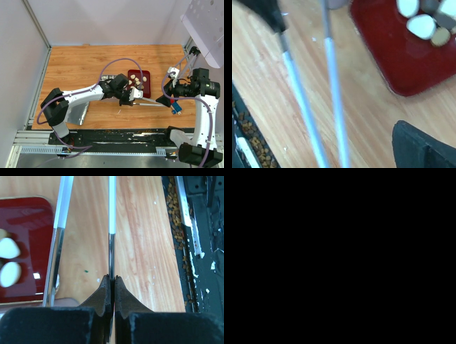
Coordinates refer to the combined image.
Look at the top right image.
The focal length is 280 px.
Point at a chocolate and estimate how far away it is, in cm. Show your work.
Location: (422, 25)
Endpoints: (411, 18), (434, 32)
Apparent span = √((434 − 411)² + (32 − 18)²) = 27 px
Real span ≈ 3.6 cm
Depth = focal length × real span ÷ apparent span = 280 × 3.6 ÷ 27 = 37.3 cm
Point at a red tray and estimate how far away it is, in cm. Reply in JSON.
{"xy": [390, 63], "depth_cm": 39.0}
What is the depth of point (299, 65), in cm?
41.0
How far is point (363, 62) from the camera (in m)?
0.40
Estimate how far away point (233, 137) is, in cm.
14.8
